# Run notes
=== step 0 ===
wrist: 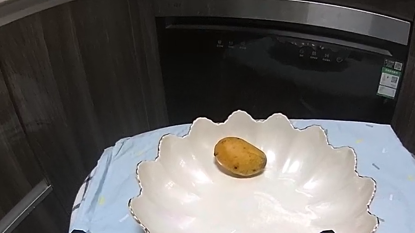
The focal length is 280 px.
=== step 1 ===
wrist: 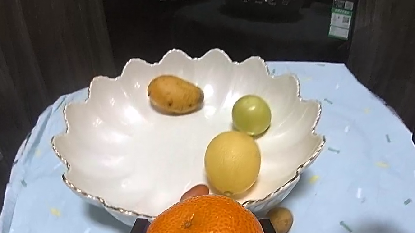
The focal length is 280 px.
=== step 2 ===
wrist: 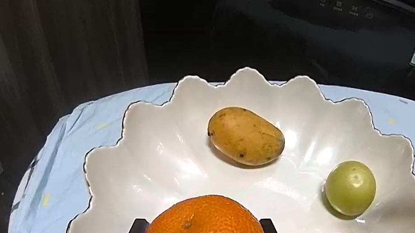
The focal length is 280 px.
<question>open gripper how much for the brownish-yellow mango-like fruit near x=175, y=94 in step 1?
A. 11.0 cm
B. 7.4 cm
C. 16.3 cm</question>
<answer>B.</answer>
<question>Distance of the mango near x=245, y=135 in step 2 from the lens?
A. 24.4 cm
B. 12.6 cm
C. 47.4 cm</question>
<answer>A.</answer>
